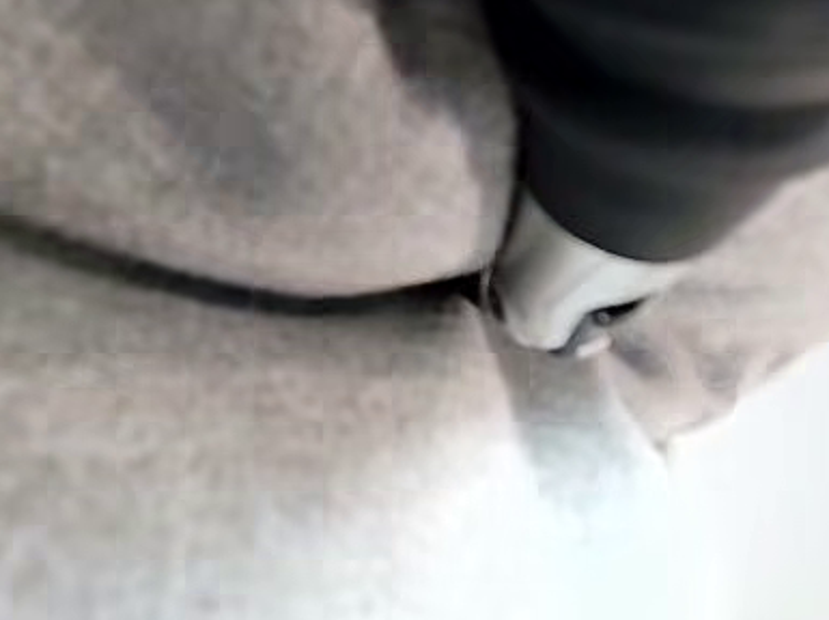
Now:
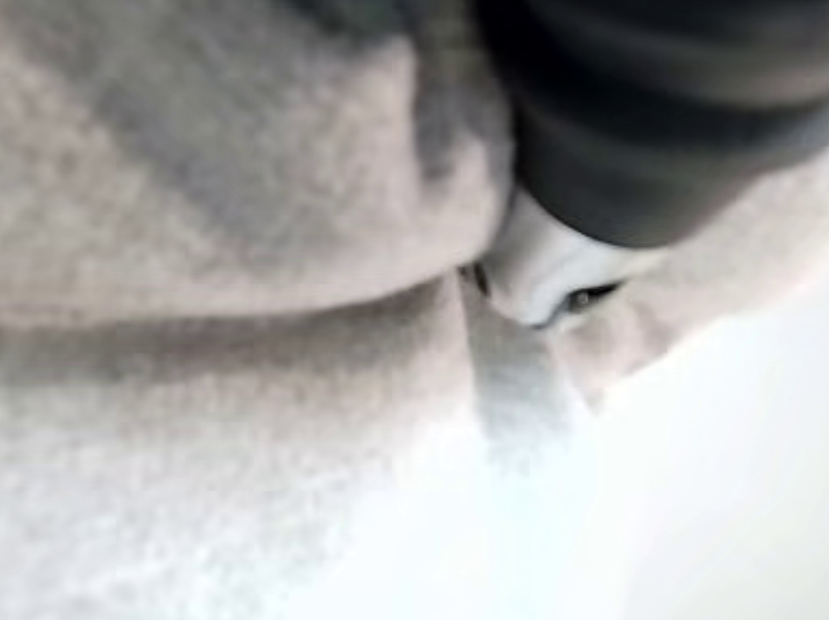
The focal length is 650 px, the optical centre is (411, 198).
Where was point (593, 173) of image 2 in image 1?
on the gripper
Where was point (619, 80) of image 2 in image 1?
on the gripper
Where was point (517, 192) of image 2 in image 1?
moved
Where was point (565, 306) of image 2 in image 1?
on the gripper
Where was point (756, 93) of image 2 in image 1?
on the gripper
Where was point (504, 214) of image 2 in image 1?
moved
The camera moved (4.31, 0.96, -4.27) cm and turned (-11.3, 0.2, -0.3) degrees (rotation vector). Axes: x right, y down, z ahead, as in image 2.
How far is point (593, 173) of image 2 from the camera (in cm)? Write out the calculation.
In image 1: it moves with the camera, so can't triangulate
Depth by eye: about 7.1 cm
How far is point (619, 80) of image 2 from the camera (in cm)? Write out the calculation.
In image 1: it moves with the camera, so can't triangulate
Depth by eye: about 6.4 cm
